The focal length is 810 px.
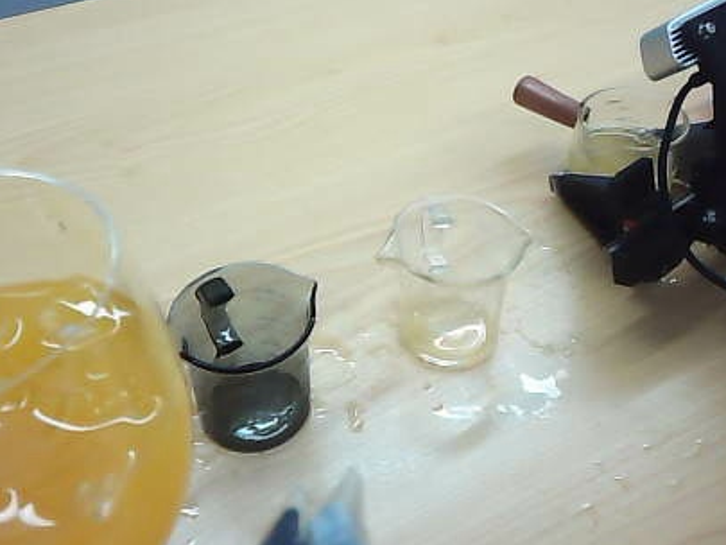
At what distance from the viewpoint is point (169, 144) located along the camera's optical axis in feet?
1.679

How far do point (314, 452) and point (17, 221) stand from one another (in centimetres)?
22.8

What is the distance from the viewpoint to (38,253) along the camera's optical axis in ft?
1.447

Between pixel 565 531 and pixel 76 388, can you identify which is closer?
pixel 76 388

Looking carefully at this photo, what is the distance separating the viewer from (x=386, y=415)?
0.369 metres

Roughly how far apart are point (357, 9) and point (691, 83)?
340 millimetres

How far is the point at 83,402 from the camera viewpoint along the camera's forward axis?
175mm

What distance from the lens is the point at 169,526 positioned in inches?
7.32

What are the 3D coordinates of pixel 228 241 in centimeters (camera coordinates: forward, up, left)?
(45.0, 1.7, 7.4)

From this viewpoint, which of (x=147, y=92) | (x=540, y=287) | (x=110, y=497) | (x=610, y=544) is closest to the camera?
(x=110, y=497)

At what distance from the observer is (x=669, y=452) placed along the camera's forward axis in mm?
354

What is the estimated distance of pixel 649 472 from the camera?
1.141 feet

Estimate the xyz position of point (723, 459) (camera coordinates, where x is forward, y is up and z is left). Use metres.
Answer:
(0.352, -0.080, -0.154)

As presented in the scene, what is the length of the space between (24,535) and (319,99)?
1.385 feet

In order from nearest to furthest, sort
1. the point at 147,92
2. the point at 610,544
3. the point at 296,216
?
the point at 610,544, the point at 296,216, the point at 147,92

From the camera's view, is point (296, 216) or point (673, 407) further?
point (296, 216)

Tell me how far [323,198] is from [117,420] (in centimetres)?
31.2

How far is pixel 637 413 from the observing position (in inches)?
14.51

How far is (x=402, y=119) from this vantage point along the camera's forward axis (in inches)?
20.91

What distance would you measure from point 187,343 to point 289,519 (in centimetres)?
8.2

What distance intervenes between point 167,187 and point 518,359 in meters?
0.231

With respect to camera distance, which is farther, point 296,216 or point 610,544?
point 296,216

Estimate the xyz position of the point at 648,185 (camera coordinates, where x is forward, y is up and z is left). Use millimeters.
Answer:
(401, 43, -142)
